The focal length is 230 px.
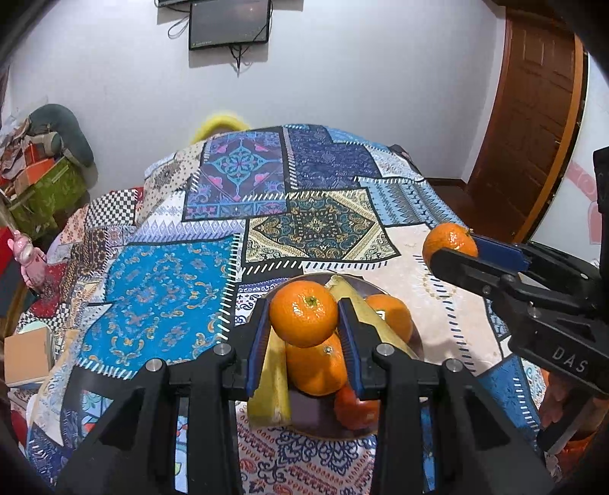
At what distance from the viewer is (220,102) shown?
1.037m

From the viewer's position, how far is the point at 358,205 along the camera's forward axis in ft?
1.464

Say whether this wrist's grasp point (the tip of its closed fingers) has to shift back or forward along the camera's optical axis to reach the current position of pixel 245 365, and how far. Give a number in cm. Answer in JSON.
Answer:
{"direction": "back", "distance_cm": 5.8}

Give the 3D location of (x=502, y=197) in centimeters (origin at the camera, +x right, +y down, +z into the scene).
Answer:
(166.0, -40.3, 141.6)

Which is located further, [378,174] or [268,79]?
[268,79]

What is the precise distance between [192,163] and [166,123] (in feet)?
2.862

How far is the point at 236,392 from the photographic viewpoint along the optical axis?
64mm

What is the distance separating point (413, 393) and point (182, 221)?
0.435 metres

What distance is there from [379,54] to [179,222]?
144.0 centimetres

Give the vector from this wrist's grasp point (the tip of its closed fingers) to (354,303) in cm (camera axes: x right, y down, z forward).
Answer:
(4.3, 1.6, 6.6)

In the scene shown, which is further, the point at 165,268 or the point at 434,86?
the point at 434,86

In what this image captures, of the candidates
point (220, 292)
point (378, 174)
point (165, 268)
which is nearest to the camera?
point (220, 292)

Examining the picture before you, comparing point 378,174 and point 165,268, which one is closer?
point 165,268

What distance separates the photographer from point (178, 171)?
1.577ft

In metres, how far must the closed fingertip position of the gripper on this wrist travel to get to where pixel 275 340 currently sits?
0.078

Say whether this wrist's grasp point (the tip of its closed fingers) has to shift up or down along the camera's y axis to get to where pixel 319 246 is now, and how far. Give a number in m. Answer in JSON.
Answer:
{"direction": "up", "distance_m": 0.034}

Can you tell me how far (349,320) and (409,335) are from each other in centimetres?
16.1

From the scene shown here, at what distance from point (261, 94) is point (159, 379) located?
1.352m

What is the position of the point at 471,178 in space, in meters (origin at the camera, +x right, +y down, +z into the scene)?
(1.576, -0.641, 1.757)

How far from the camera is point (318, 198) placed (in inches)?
17.59

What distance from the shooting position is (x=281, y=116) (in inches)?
47.02

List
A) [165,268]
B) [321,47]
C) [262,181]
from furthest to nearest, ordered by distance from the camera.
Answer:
[321,47]
[262,181]
[165,268]

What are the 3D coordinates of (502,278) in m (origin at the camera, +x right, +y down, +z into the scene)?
(0.092, 0.016, 0.080)

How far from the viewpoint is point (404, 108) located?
1304 mm

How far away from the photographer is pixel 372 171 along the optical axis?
0.510m

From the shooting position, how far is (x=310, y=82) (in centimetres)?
108.4

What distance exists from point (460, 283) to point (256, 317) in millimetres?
104
